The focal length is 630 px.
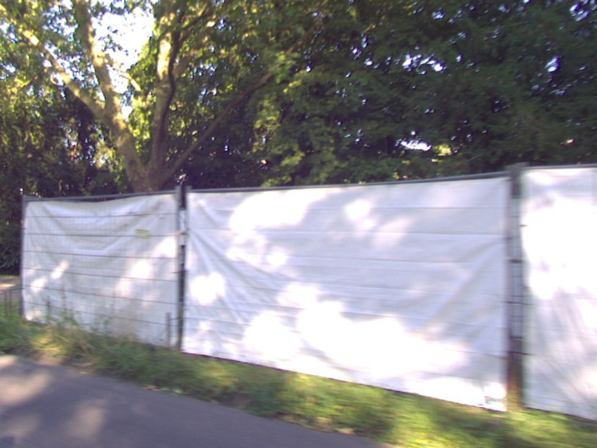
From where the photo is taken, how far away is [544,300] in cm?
499

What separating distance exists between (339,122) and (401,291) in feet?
35.9

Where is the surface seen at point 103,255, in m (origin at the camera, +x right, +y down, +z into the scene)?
(-2.52, 0.40, 7.91)

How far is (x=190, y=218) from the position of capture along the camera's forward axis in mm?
6983

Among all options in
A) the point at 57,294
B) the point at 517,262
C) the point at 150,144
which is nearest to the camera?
the point at 517,262

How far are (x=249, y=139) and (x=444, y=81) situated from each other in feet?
23.4

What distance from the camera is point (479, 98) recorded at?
45.3ft

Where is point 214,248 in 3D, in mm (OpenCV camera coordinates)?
(-907, 252, 6794)

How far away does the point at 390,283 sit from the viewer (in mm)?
5694

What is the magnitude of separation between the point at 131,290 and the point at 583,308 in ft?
15.9

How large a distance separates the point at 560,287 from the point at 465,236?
768mm

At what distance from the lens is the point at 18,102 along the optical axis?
2485 centimetres

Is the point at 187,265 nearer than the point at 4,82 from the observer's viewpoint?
Yes

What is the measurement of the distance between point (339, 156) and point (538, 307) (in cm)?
1452

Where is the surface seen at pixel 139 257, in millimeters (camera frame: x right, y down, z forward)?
(-1915, 388, 7461)

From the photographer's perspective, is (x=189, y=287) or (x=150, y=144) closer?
(x=189, y=287)

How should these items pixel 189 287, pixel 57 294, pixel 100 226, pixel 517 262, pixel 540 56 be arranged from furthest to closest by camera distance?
pixel 540 56 > pixel 57 294 > pixel 100 226 > pixel 189 287 > pixel 517 262

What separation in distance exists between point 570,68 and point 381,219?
9.93 metres

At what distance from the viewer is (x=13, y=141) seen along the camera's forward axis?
2428cm

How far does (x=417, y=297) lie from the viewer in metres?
5.54

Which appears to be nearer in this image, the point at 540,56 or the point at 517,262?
the point at 517,262

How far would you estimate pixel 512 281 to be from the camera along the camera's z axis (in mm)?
5167

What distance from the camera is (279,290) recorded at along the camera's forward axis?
20.8 ft
